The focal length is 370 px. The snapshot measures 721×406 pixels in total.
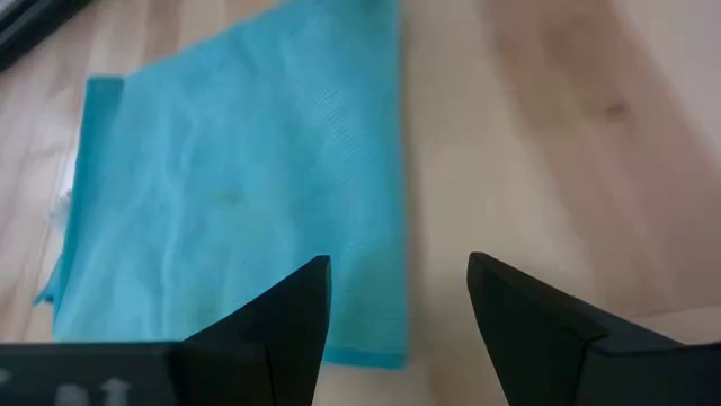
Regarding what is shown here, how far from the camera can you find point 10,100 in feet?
1.297

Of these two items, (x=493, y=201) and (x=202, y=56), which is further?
(x=202, y=56)

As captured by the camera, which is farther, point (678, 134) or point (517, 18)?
point (517, 18)

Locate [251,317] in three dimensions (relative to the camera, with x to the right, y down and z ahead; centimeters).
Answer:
(-2.1, 2.0, 6.7)

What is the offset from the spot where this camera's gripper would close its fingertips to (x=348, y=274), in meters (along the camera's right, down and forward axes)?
(-0.015, 0.004, 0.014)

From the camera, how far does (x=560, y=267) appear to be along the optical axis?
4.09 inches

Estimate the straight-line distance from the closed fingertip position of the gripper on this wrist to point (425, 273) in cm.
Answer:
1.6

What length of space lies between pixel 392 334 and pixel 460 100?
8.8 cm

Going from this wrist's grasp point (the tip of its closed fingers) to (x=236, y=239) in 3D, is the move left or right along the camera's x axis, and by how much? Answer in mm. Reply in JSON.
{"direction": "left", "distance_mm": 63}

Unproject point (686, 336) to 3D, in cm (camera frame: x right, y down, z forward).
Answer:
(7.8, 3.1, 8.7)

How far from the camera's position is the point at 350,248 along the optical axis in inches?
4.97

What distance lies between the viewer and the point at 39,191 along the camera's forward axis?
28.5 centimetres

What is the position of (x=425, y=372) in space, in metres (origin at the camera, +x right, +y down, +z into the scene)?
(0.019, 0.050, 0.111)

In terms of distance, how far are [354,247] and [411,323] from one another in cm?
3.1

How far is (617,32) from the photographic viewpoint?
0.119 metres

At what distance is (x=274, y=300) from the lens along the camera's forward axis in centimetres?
7.4

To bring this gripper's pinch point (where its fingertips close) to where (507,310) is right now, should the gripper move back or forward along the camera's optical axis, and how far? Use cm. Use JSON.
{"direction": "back", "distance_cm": 2.9}

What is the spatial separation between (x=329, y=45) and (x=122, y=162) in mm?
142

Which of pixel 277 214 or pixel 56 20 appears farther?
pixel 56 20

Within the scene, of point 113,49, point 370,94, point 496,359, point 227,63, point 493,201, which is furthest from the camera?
point 113,49

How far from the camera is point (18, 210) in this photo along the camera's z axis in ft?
0.953

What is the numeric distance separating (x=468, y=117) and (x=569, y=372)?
9.5 centimetres

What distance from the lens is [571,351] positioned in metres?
0.060

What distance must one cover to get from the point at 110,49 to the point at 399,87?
0.300 meters

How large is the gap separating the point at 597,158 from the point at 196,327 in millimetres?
155

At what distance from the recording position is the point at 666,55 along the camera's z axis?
0.110m

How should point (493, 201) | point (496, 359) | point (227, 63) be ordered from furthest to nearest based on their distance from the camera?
1. point (227, 63)
2. point (493, 201)
3. point (496, 359)
